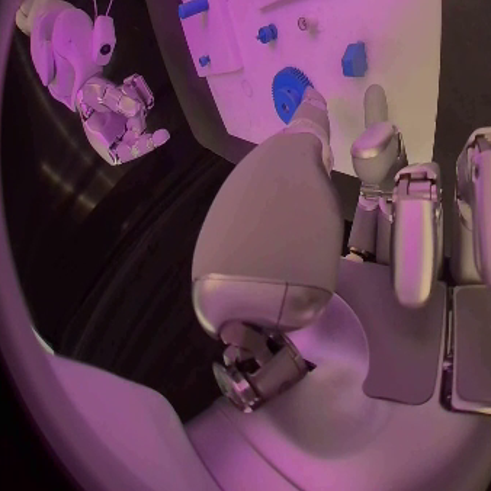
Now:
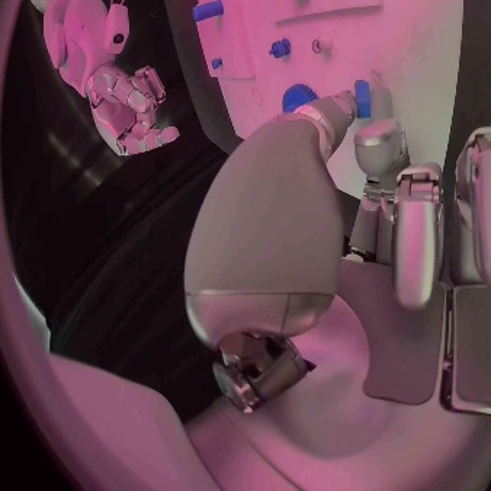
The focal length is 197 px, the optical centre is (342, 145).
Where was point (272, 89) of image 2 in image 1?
[261, 77]
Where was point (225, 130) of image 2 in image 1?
[217, 130]
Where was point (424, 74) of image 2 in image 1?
[409, 36]
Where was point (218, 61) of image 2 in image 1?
[206, 58]
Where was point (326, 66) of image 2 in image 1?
[312, 43]
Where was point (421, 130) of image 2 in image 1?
[410, 92]
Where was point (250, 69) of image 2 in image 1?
[238, 60]
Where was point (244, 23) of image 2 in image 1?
[230, 16]
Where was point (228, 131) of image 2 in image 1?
[220, 131]
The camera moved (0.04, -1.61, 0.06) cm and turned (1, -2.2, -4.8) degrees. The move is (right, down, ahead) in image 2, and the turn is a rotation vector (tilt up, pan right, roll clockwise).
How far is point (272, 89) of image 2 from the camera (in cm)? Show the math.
Match in image 1: (261, 77)
Lens distortion: too large to triangulate
Depth by eye ~ 23.4 cm
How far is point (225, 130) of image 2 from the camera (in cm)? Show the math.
Match in image 1: (217, 130)
Lens distortion: too large to triangulate
Depth by eye ~ 41.7 cm
